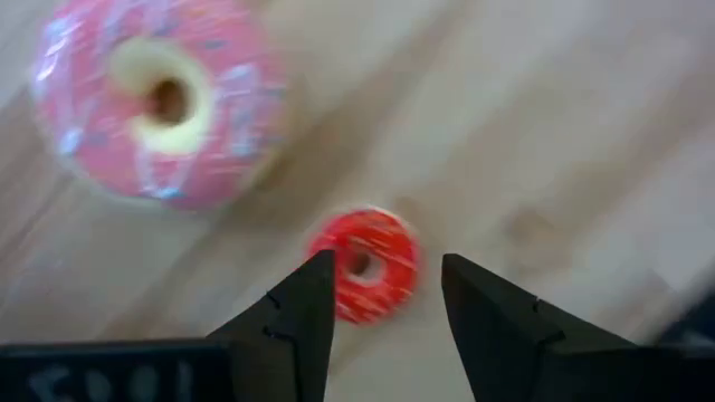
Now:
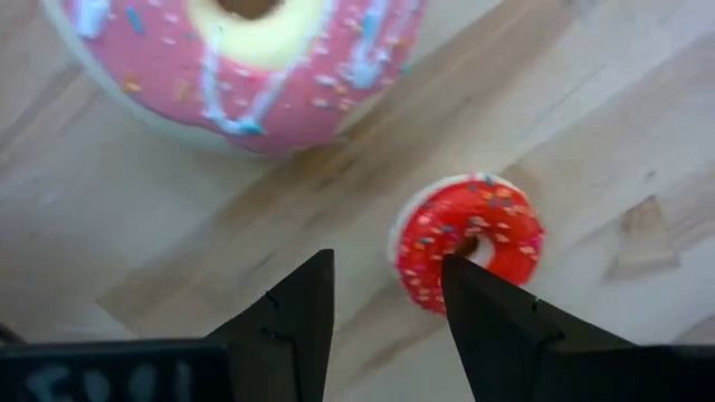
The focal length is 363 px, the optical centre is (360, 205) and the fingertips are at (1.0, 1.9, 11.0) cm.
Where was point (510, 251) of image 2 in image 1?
[395, 265]
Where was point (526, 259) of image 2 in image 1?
[408, 270]
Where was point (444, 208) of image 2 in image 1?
[333, 233]
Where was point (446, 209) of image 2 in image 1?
[335, 234]
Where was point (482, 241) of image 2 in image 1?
[372, 259]
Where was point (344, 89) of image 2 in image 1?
[233, 160]
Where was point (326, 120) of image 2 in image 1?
[226, 181]
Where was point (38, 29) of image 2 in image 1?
[41, 161]
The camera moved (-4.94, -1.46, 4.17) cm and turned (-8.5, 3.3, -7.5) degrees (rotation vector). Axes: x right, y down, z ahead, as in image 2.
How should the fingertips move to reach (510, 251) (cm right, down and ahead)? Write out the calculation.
In image 1: (395, 265)
Lens distortion: small
Corrected for the turn = (395, 265) rotated by (8.5, -3.3, 7.5) degrees = (369, 213)
Shift in x = 369 − 510 = -141 px
Pixels from centre = 369 − 360 = 9 px
Depth = (focal length × move right − pixels from centre × move ahead) / shift = (363 × (-4.94) − 9 × 4.17) / (-141) = (-1793.22 − 37.53) / (-141) = -1830.75 / (-141) = 13.0 cm
Right of the camera = (x − centre x) × depth / focal length = (510 − 360) × 13.0 / 363 = 5.4 cm
Down from the camera = (y − centre y) × depth / focal length = (251 − 205) × 13.0 / 363 = 1.6 cm
From the fingertips = (right, down, depth) − fingertips = (5.4, 1.6, 13.0) − (1.0, 1.9, 11.0) = (4.4, -0.3, 2.0) cm
Between the fingers? no
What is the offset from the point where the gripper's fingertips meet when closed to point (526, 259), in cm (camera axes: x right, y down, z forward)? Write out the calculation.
In image 1: (408, 270)
Lens distortion: small
Corrected for the turn = (408, 270) rotated by (8.5, -3.3, 7.5) degrees = (381, 220)
Shift in x = 381 − 526 = -145 px
Pixels from centre = 381 − 360 = 21 px
Depth = (focal length × move right − pixels from centre × move ahead) / shift = (363 × (-4.94) − 21 × 4.17) / (-145) = (-1793.22 − 87.57) / (-145) = -1880.79 / (-145) = 13.0 cm
Right of the camera = (x − centre x) × depth / focal length = (526 − 360) × 13.0 / 363 = 5.9 cm
Down from the camera = (y − centre y) × depth / focal length = (259 − 205) × 13.0 / 363 = 1.9 cm
From the fingertips = (right, down, depth) − fingertips = (5.9, 1.9, 13.0) − (1.0, 1.9, 11.0) = (4.9, 0.0, 2.0) cm
Between the fingers? no
